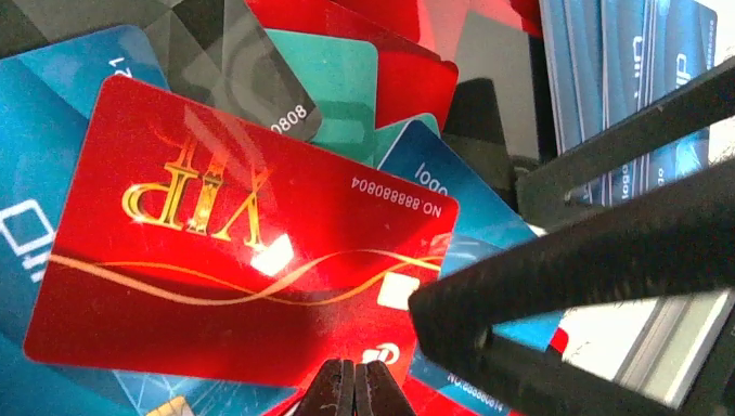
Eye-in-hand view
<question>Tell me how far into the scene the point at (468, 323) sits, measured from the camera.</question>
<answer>The depth is 8.1 centimetres.</answer>
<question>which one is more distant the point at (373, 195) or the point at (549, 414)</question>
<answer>The point at (373, 195) lies farther out.</answer>
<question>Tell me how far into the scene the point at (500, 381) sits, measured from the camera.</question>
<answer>Roughly 8.1 centimetres.</answer>
